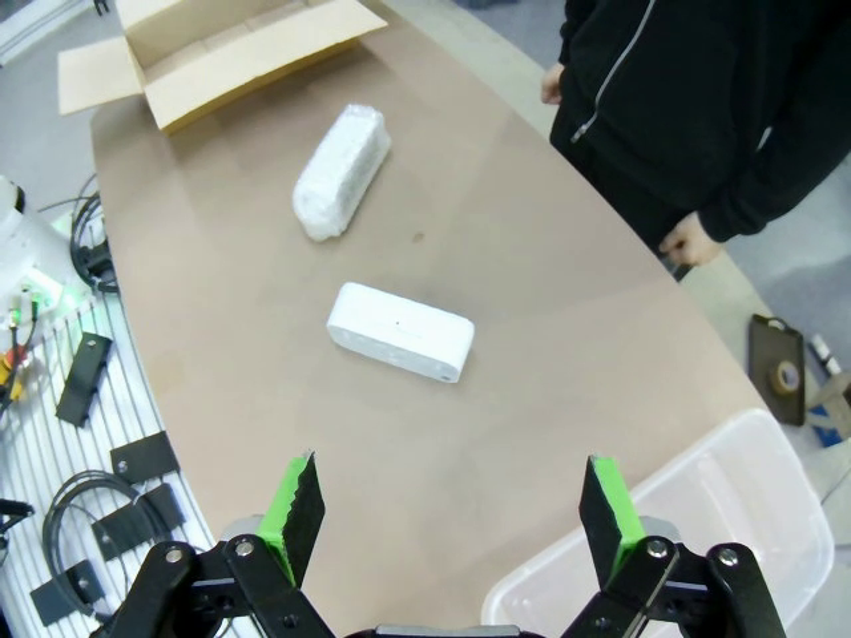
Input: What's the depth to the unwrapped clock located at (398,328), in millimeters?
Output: I'd say 435 mm.
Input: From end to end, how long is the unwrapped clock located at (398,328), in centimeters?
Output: It's about 13.3 cm long.
